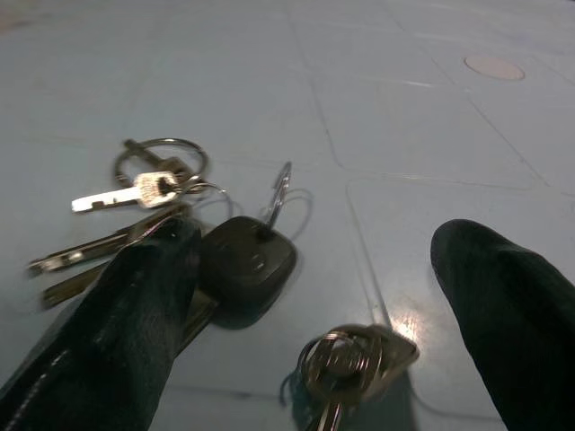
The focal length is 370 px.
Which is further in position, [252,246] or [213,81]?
[213,81]

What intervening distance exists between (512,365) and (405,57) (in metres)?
0.262

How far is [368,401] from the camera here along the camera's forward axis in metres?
0.097

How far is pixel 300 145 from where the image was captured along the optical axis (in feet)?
0.583

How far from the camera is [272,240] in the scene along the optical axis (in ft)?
0.404

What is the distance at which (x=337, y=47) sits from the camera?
0.277 metres

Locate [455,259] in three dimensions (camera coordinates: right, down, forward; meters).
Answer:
(0.043, 0.012, 0.092)

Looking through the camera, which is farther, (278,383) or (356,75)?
(356,75)

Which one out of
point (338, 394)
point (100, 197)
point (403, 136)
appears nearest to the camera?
point (338, 394)

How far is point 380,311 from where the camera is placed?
11.8cm

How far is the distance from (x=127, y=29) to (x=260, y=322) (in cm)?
23.7

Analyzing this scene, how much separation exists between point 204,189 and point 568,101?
26.7 cm

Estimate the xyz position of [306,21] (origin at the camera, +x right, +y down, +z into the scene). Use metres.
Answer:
(0.017, -0.163, 0.309)

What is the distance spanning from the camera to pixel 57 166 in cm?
14.7

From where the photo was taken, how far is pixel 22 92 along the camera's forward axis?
0.599 feet

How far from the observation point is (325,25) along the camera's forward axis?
307 millimetres

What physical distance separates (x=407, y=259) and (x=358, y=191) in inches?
1.51

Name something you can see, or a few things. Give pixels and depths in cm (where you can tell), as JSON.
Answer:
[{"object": "thin wire ring", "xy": [278, 192]}, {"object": "black-headed key", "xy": [243, 262], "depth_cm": 11.6}]
